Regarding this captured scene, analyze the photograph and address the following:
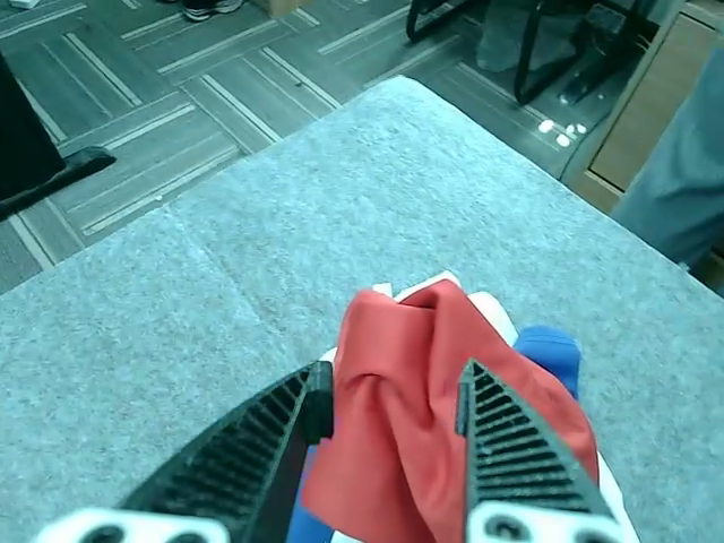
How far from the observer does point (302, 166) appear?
17.81 inches

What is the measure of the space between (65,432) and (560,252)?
383 millimetres

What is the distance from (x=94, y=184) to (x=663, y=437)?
1.256 meters

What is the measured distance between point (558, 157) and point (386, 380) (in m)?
1.307

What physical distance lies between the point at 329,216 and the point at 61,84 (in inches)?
52.62

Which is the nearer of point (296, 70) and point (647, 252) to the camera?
point (647, 252)

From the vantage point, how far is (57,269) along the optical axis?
1.276 ft

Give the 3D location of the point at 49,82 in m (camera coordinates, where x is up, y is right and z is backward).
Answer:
(0.508, -0.825, -1.419)

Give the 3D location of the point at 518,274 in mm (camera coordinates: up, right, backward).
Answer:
(-6, 134, -409)

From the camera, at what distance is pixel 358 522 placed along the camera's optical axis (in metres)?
0.231

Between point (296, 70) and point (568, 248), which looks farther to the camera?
point (296, 70)

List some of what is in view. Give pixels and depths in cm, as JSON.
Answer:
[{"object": "red shirt", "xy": [436, 395], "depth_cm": 23.9}]

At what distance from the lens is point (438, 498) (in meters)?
0.226

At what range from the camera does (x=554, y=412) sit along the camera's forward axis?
298 millimetres

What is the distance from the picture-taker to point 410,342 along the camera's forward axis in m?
0.245

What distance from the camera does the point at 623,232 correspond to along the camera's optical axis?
0.434 meters

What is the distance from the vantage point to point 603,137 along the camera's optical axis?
3.432 ft
